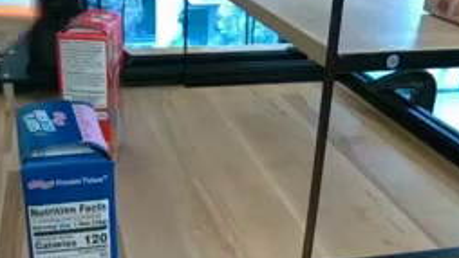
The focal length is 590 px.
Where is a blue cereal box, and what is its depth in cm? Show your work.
Pixel: (64, 154)
Edge pixels: (28, 234), (116, 225)
Span in the image = sqrt((116 - 28)**2 + (234 - 225)**2) = 88 px
Physical span ~ 4.1 cm
Distance from the camera = focal length * physical span / span in the image = 590 * 4.1 / 88 = 27.5 cm
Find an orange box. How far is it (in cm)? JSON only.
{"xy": [87, 38], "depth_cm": 46.1}
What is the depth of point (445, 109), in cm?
324.8
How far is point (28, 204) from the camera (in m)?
0.263
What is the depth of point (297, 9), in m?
0.427
